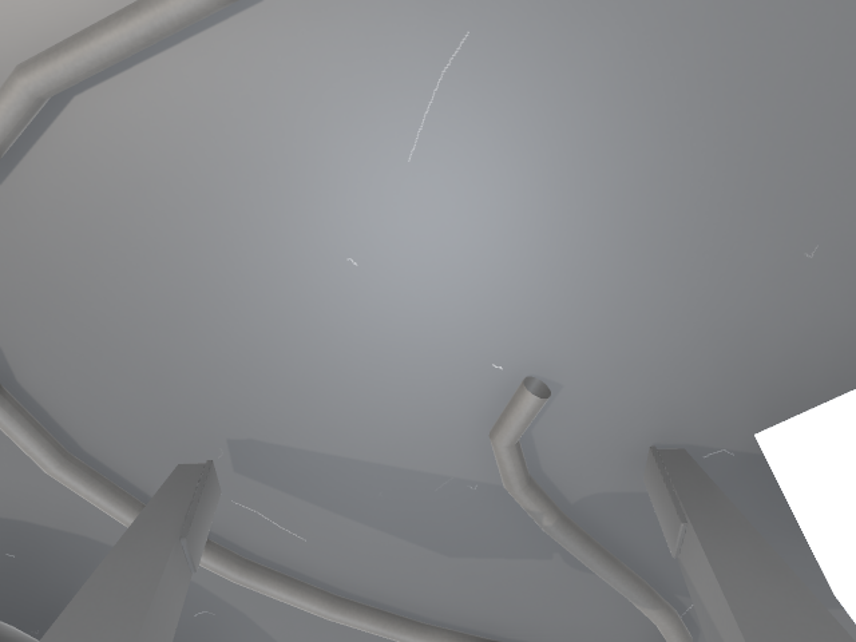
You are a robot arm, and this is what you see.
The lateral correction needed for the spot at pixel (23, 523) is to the left.
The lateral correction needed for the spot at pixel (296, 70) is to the left.
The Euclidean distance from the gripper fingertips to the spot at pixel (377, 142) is 7.6 cm.
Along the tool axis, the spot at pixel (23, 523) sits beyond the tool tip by 1.3 cm.
